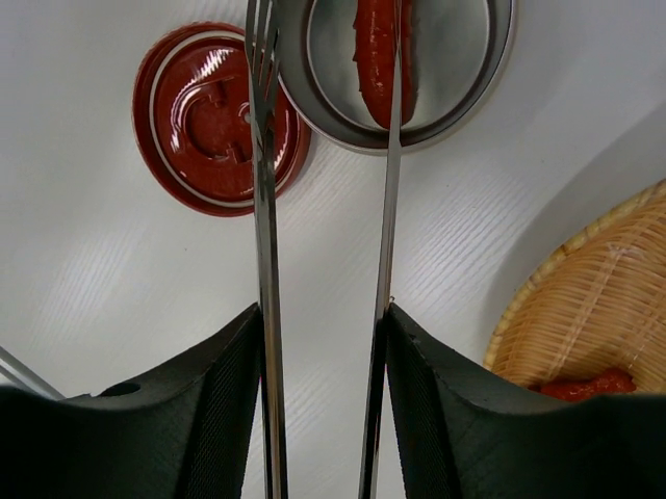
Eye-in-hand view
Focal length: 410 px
Is the red food slice seen at column 374, row 43 in excess of 0.29 m from the lens?
[A] No [B] Yes
A
From where the camera sits, does the round metal lunch box tin seen at column 479, row 94 lie nearer than the point at column 477, row 313?
[A] No [B] Yes
B
How far away does the woven dish seen at column 593, row 301 sit from the point where this was shot?
[A] 0.25 m [B] 0.48 m [C] 0.93 m
A
So how much further back is the point at column 149, row 145 than the point at column 293, row 66, then?
[A] 0.03 m [B] 0.01 m [C] 0.02 m [D] 0.06 m
D
checking depth order, the point at column 641, row 355 or the point at column 292, row 373 nearer the camera?
[A] the point at column 641, row 355 [B] the point at column 292, row 373
A
